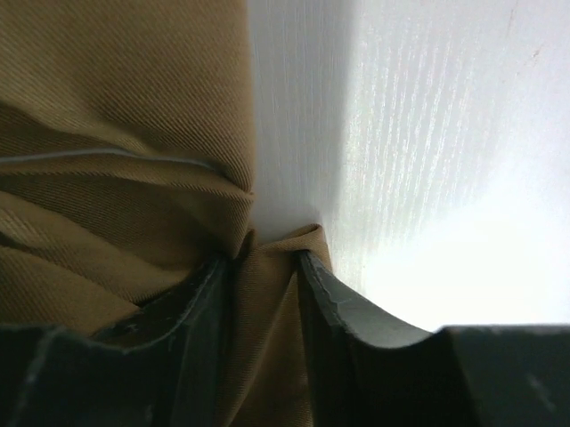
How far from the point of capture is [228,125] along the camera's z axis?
0.352 feet

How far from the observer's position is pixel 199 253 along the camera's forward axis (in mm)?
134

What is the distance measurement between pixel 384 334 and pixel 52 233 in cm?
9.8

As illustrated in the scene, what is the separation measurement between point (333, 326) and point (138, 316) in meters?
0.042

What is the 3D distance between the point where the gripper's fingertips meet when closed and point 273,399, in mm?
58

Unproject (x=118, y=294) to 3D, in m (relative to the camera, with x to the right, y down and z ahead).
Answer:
(-0.056, 0.027, 0.126)

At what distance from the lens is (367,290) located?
174 millimetres

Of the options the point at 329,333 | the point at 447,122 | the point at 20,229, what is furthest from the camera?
the point at 447,122

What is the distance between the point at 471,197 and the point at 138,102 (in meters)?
0.122

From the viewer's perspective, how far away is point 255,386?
0.152 m

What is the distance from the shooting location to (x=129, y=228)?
0.405 ft

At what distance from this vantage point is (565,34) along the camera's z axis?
0.386ft

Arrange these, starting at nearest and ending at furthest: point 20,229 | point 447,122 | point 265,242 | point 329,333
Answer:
point 329,333, point 20,229, point 447,122, point 265,242

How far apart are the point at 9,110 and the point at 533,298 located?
220 millimetres

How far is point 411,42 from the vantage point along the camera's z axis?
11.5 centimetres

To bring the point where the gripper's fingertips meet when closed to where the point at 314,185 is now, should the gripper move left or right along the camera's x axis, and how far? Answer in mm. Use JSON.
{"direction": "right", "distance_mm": 20}

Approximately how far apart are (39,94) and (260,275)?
0.285 ft

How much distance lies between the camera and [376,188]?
143mm

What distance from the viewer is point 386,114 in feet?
0.416

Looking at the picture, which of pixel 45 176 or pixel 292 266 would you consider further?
pixel 292 266

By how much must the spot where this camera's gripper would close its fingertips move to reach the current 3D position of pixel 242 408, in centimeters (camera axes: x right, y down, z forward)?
(-0.8, 6.2, 0.5)

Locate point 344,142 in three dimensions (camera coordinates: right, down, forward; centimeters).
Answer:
(2.0, -2.4, 13.1)

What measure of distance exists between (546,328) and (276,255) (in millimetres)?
106

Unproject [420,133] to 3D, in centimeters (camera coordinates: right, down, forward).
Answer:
(4.6, -2.7, 13.2)

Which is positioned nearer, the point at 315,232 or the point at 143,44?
the point at 143,44

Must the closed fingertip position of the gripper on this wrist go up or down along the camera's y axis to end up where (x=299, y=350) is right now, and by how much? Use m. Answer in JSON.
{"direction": "down", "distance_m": 0.036}
